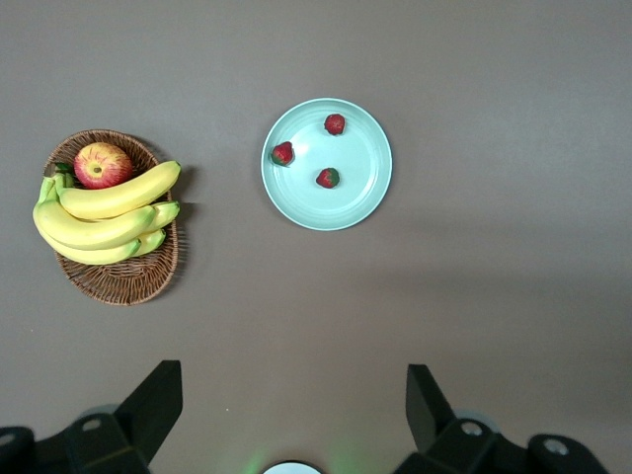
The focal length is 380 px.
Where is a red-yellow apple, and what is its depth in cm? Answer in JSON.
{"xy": [102, 165], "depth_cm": 54.8}
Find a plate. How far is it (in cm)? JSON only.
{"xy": [358, 152], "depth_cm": 59.7}
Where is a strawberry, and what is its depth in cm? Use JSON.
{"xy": [328, 178], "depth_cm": 57.7}
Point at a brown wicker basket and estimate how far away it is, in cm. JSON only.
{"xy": [134, 280], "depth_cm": 64.4}
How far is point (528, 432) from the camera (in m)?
0.683
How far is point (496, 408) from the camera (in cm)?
67.7
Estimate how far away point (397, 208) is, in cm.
61.6
